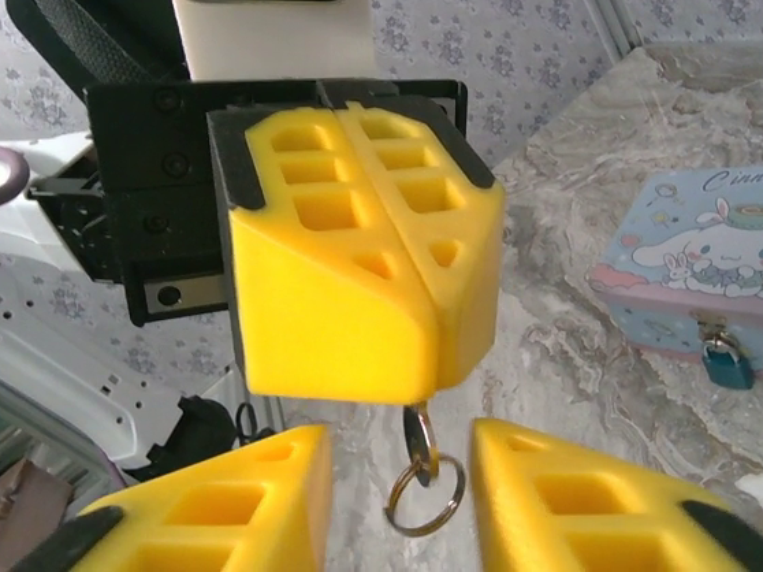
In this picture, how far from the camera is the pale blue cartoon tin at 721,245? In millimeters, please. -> 350
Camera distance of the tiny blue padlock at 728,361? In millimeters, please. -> 342
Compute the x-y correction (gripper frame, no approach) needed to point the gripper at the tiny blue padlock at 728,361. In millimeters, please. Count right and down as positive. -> 216, 143
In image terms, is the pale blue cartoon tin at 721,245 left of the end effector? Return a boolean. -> false
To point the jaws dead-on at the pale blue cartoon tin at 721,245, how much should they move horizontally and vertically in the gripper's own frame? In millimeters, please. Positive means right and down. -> 216, 78
